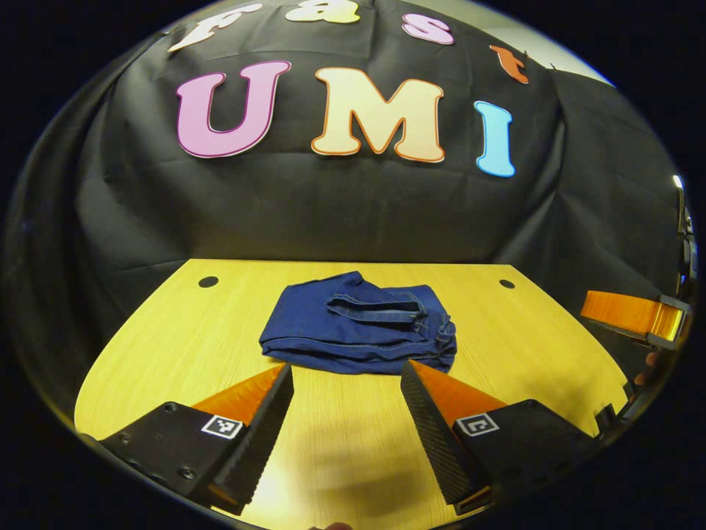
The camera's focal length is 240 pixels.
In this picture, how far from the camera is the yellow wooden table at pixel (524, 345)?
0.365 metres.

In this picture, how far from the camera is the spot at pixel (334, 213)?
0.579 metres.

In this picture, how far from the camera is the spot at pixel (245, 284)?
0.529 metres.

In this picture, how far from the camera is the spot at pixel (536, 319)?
0.442 metres.

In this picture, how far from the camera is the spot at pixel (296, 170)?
0.505 metres.

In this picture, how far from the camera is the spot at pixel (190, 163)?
0.449 metres.

